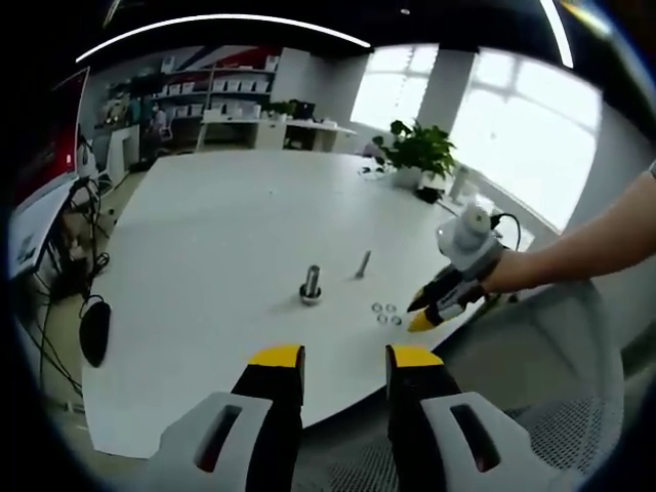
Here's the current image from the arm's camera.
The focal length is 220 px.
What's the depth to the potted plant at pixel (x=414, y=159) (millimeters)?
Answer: Maybe 911 mm.
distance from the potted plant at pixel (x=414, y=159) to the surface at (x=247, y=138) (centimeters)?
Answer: Looks like 375.3 cm.
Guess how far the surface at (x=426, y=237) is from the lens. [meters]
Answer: Looks like 0.650 m.
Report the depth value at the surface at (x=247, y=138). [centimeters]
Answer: 346.9 cm.
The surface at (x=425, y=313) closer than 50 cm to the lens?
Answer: yes
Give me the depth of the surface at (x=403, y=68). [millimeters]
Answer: 2596 mm.
